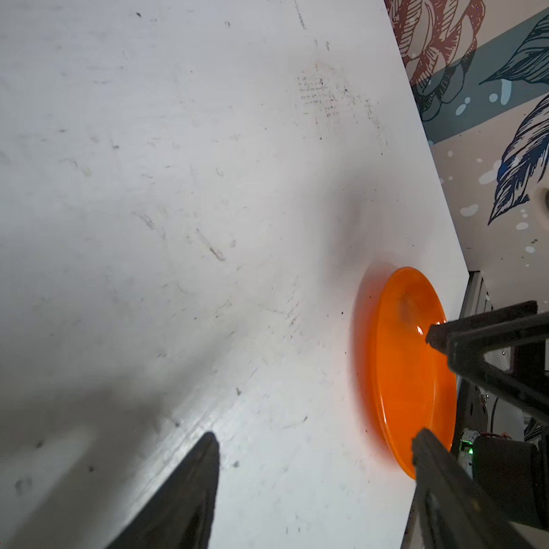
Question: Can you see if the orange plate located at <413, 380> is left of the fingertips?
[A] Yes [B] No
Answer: [B]

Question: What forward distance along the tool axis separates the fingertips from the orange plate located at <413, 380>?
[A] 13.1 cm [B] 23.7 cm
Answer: [A]

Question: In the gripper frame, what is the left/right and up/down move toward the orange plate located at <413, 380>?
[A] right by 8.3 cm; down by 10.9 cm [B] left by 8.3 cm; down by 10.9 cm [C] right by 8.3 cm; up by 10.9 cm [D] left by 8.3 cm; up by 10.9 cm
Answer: [A]

